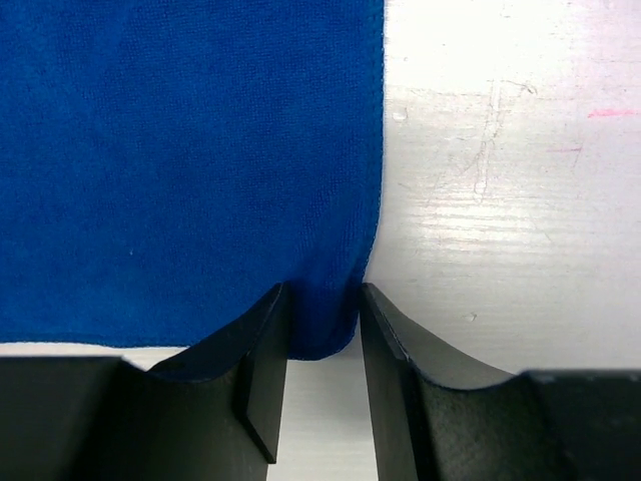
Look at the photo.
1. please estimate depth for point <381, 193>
The camera is 141 mm from point <381, 193>.
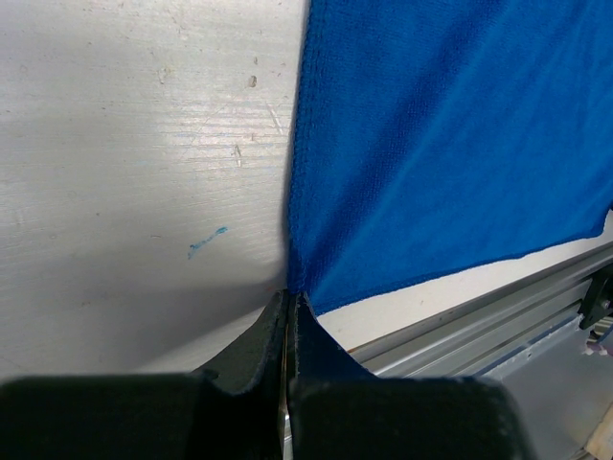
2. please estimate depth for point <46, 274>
The camera is 104 mm from point <46, 274>.
